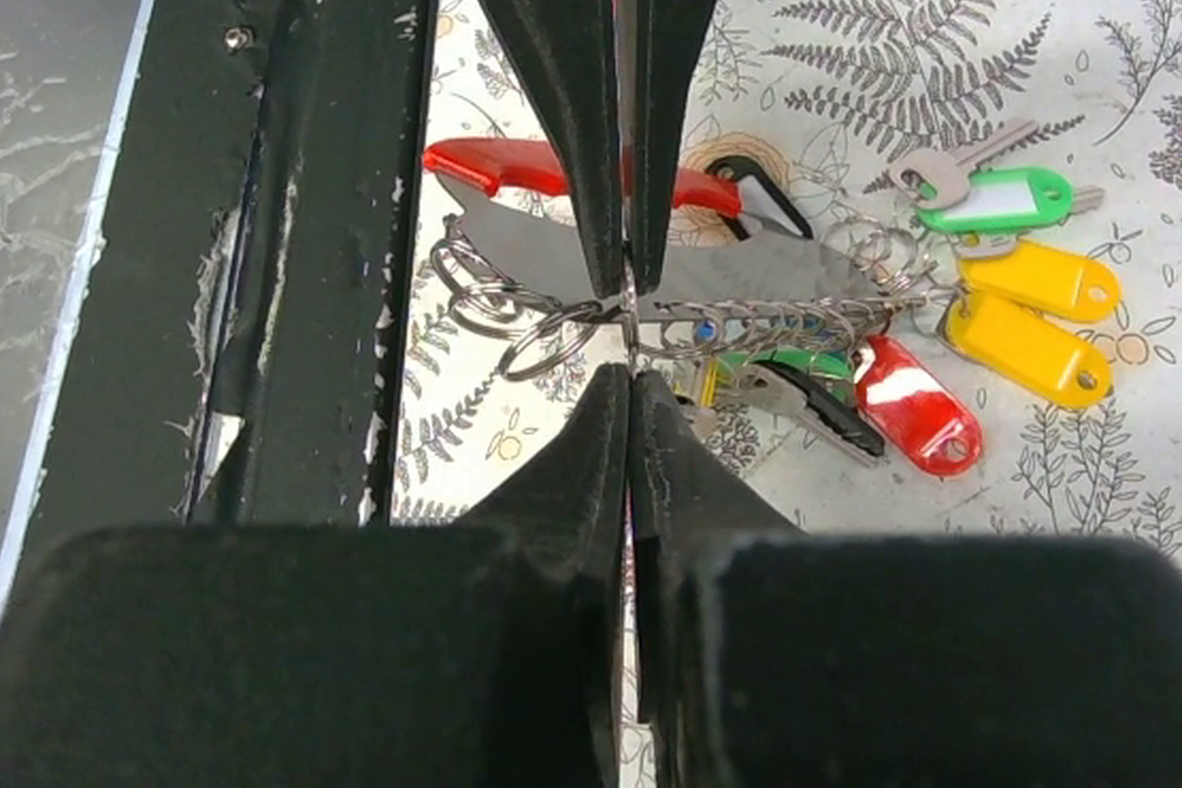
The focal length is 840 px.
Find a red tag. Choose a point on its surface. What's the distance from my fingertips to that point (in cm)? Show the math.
Where the fingertips would meet: at (632, 390), depth ≈ 14.9 cm
Red tag: at (918, 416), depth ≈ 23.6 cm
Forward = object depth - fingertip depth = 23.6 - 14.9 = 8.7 cm
Right of the fingertips ≈ 8.1 cm
Down from the fingertips ≈ 1.8 cm
Straight-line distance = √(forward² + right² + down²) = √(8.7² + 8.1² + 1.8²) = 12.0 cm
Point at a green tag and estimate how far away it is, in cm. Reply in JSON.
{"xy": [1027, 197], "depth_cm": 26.5}
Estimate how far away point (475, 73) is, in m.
0.320
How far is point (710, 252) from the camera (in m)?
0.214
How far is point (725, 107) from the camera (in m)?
0.298
